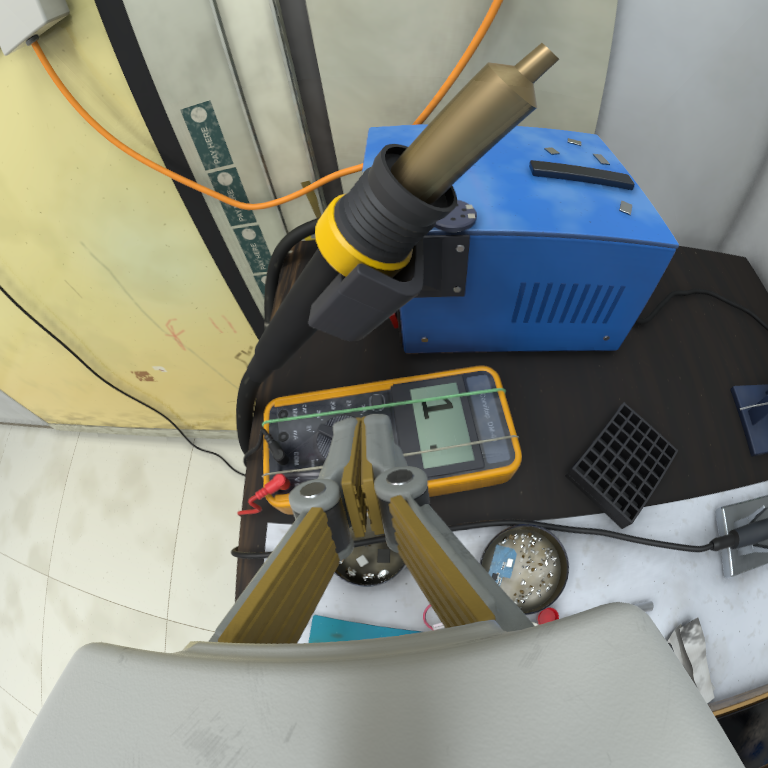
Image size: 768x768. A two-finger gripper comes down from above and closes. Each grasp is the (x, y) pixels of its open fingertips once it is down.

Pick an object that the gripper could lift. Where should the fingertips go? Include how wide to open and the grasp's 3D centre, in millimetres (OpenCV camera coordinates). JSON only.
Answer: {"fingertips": [[584, 430], [658, 499]], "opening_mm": 86, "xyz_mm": [190, 65, 269]}

